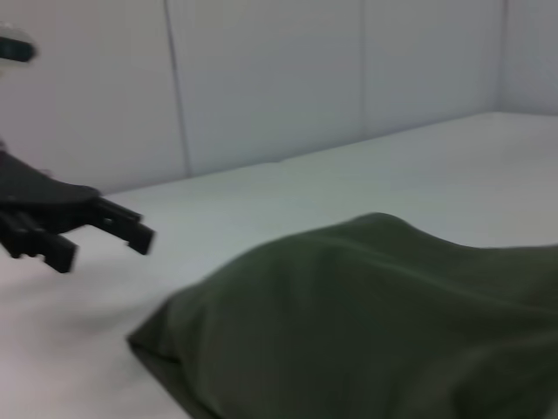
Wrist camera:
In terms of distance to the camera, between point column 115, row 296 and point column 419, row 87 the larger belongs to point column 419, row 87.
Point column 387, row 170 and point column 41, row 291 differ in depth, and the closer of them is point column 41, row 291.
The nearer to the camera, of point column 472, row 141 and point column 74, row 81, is point column 74, row 81.
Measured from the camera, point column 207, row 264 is 52 centimeters away.
